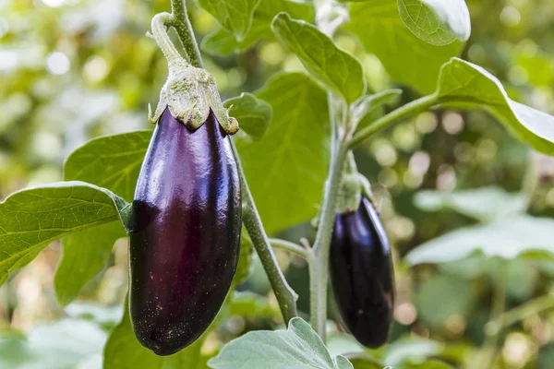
Operator: Which one is farther, camera-wise: the surface at 215,128 or the plant stem at 325,230?
Robot: the plant stem at 325,230
Operator: Which one is farther, camera-wise: the surface at 416,58 or the branch at 266,249?
Robot: the surface at 416,58
Operator: Which one is farther, camera-wise: the surface at 257,106 or the eggplant at 183,232?
Robot: the surface at 257,106
Operator: camera to the surface at 248,157 distance pls
I need it in cm.
Robot: 102.4 centimeters
